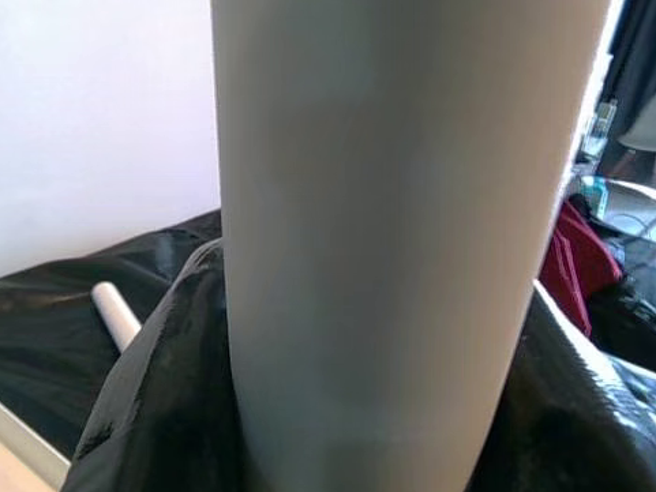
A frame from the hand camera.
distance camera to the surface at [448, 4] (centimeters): 5.0
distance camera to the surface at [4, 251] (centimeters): 69.0
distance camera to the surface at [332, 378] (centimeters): 5.7
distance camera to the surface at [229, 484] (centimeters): 6.6
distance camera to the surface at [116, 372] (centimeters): 6.3
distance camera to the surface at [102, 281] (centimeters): 66.4
